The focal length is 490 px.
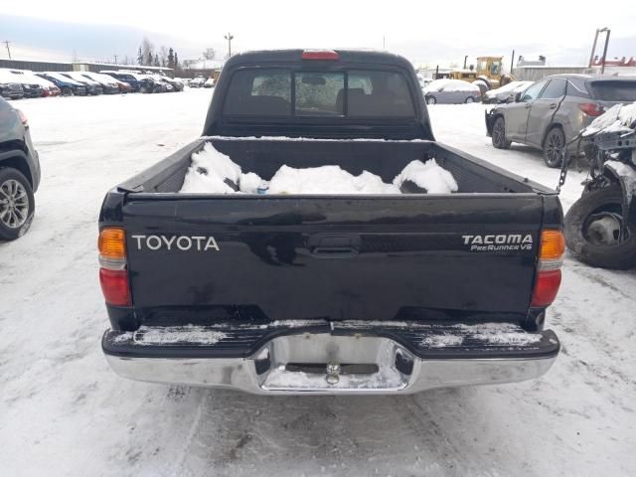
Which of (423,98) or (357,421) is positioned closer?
(357,421)

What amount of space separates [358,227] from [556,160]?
29.4 feet

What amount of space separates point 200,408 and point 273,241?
1242 millimetres

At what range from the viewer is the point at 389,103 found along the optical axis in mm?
4250

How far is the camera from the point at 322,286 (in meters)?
2.18

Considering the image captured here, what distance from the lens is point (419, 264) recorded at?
2.17 m

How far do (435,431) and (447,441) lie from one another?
9 centimetres

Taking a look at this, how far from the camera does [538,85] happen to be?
35.3 feet

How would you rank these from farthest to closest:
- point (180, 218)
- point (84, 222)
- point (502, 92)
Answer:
point (502, 92)
point (84, 222)
point (180, 218)

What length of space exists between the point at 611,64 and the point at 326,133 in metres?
61.6

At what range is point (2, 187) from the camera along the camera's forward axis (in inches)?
208

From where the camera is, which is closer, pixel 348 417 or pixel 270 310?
pixel 270 310

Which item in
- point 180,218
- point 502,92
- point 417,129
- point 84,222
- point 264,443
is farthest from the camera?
point 502,92

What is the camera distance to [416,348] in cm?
213

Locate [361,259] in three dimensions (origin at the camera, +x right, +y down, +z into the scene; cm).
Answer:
(19, 9, 214)

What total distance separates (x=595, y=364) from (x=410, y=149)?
6.75ft

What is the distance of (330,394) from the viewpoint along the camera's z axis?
218 cm

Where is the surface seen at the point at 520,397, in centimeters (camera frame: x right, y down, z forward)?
(122, 96, 293)

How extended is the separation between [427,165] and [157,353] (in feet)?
8.56

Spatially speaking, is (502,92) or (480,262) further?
(502,92)

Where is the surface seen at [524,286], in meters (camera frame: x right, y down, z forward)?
(0.95, 0.22, 2.23)

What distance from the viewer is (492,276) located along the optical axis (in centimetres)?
220

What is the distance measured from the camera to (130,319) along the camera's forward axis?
7.36ft
